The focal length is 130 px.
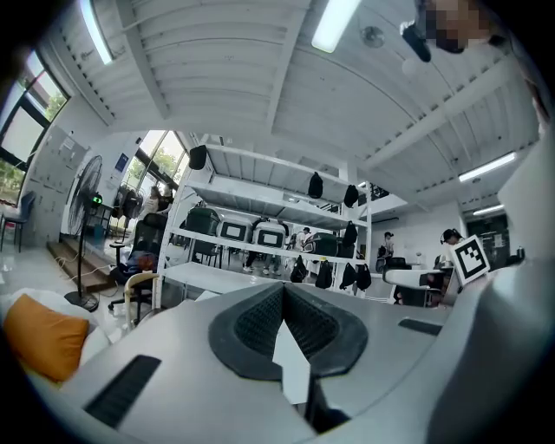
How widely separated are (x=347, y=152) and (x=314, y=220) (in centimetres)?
161.4

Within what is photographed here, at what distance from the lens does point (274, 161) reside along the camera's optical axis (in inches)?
46.99

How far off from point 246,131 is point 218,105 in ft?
2.063

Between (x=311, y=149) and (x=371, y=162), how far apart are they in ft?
3.896

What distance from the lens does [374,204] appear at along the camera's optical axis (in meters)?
4.086

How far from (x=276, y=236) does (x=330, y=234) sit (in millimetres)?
612

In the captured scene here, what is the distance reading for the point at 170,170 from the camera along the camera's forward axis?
4585 millimetres

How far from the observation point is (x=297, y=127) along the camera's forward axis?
1825 millimetres

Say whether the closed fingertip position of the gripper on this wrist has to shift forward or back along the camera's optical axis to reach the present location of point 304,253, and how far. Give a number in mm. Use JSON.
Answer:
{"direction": "forward", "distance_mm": 977}

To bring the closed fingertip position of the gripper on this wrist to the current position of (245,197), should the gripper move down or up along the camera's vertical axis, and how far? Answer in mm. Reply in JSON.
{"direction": "up", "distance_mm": 249}

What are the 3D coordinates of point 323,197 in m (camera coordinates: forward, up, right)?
(1.855, 0.341, 0.631)

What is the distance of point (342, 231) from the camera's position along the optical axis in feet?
5.938

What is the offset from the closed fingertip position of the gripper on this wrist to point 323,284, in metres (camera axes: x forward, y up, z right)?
(0.887, -0.486, 0.357)

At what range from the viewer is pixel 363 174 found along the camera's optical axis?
2237mm

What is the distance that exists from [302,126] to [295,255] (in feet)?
6.379

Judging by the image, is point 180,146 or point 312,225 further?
point 180,146

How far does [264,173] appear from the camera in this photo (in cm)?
150.9

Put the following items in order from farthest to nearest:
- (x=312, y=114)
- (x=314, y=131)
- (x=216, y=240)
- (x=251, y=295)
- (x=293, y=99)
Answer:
(x=314, y=131)
(x=312, y=114)
(x=293, y=99)
(x=216, y=240)
(x=251, y=295)

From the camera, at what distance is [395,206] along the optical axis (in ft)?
10.867

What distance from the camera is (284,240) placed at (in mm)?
1236

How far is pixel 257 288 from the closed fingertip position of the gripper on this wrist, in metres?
0.030

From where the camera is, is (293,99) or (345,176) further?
(345,176)

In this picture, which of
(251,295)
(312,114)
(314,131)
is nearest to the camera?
(251,295)

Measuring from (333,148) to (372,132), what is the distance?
71.2 cm

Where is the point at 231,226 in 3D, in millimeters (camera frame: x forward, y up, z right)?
(1163, -59, -453)

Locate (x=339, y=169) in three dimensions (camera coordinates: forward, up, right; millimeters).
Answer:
(2232, 954, 1109)

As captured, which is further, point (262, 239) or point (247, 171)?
point (247, 171)
